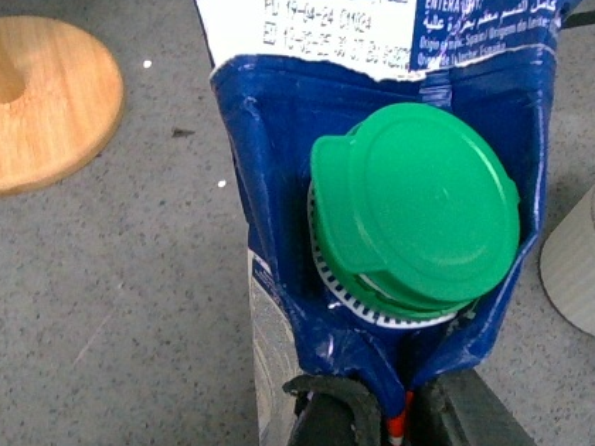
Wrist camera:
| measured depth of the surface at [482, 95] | 93 mm |
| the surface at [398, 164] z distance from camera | 78 mm |
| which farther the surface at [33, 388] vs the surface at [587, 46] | the surface at [587, 46] |
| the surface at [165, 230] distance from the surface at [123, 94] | 100 mm |
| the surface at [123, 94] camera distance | 359 mm |
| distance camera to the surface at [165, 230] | 318 mm |
